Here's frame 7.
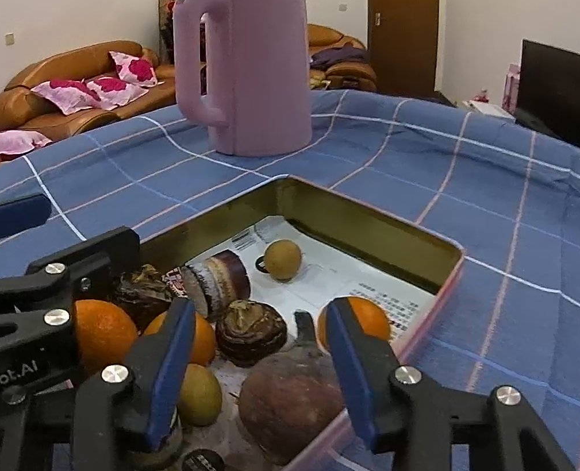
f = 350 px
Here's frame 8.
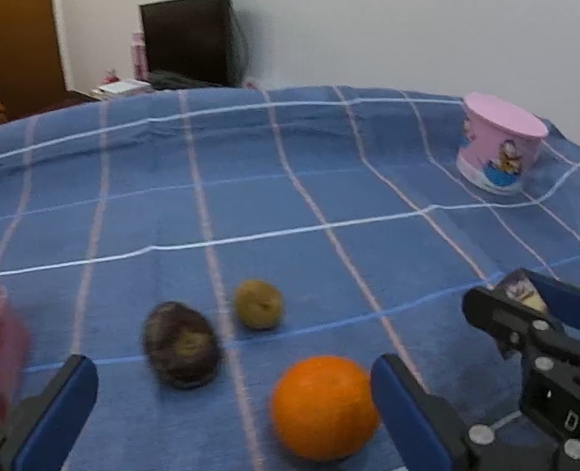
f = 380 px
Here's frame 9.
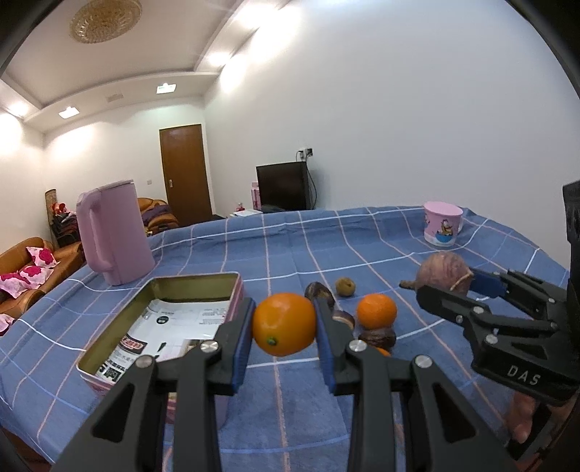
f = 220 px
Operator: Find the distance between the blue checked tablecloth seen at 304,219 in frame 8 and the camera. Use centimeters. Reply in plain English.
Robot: The picture puts the blue checked tablecloth seen at 304,219 in frame 8 at a depth of 29.4 cm.
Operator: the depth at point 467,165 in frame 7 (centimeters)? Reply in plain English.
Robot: The camera is separated from point 467,165 in frame 7 by 35.8 cm.
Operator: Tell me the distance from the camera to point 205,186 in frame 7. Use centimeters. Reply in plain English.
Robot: Point 205,186 in frame 7 is at a depth of 34.4 cm.
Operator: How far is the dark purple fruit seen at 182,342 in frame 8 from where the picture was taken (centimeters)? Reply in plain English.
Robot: The z-distance from the camera to the dark purple fruit seen at 182,342 in frame 8 is 16.4 cm.
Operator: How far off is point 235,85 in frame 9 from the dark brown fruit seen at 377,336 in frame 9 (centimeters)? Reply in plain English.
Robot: The straight-line distance between the dark brown fruit seen at 377,336 in frame 9 and point 235,85 in frame 9 is 334.1 cm.
